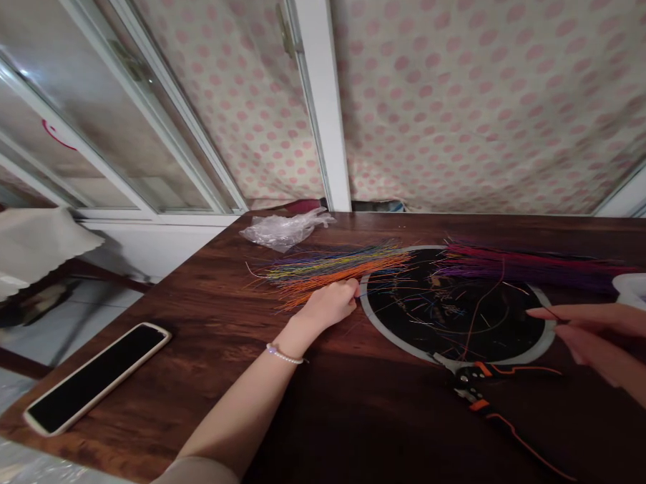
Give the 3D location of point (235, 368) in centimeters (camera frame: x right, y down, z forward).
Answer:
(-12.4, 24.1, 33.5)

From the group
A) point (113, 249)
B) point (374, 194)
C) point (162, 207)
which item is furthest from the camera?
point (113, 249)

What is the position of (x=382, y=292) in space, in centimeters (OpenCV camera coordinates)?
(11.0, 12.5, 40.3)

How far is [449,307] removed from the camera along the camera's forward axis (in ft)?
1.175

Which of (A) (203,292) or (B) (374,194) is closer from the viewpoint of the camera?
(A) (203,292)

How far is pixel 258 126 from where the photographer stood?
602 millimetres

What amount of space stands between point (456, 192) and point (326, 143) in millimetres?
445

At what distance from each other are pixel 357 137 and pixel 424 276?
20.51 inches

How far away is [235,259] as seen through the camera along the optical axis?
55.2 centimetres

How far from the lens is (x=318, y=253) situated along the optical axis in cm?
53.0

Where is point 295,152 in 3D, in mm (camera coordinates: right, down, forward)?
(-73, -327, 629)

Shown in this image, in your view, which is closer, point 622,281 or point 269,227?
point 622,281

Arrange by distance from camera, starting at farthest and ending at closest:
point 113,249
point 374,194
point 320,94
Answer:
point 113,249
point 374,194
point 320,94

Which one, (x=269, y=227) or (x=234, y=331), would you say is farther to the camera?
(x=269, y=227)

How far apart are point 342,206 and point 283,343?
52.3 cm

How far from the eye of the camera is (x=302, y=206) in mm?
930

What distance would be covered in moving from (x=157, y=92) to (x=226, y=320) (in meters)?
0.735

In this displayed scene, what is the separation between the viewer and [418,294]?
0.389 m

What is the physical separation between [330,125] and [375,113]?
0.443 feet

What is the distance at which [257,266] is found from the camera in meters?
0.512

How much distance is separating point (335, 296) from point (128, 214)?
1047mm

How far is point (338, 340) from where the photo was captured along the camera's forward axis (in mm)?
339

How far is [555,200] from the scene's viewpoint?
619 millimetres
